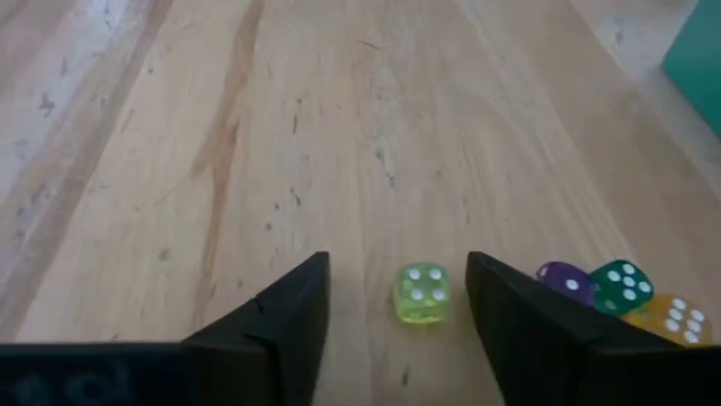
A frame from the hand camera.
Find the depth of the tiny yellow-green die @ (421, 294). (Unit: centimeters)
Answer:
10.2
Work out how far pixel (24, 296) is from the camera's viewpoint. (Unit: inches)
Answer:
3.9
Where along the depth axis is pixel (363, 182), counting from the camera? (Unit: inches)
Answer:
5.2
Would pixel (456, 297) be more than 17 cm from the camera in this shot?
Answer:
no
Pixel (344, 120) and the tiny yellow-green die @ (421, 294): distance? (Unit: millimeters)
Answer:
80
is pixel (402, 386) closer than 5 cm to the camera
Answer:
no
